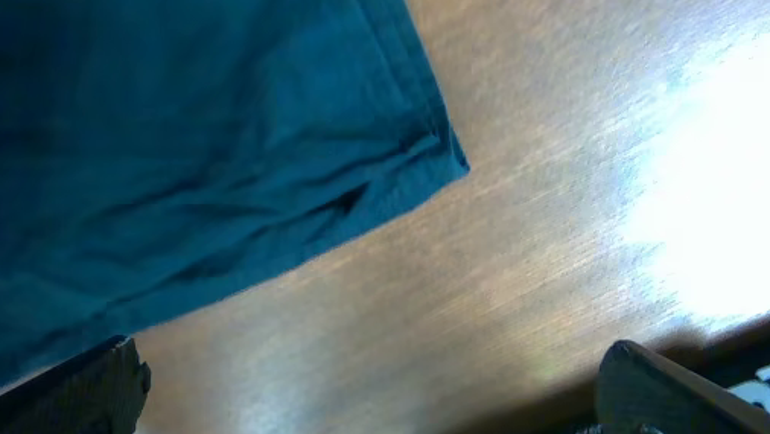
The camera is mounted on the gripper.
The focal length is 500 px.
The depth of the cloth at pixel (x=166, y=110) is 26.5 cm.
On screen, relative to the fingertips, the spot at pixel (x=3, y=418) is lower.
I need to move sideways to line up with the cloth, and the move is 11.1 cm to the left.
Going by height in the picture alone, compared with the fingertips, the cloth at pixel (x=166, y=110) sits higher.
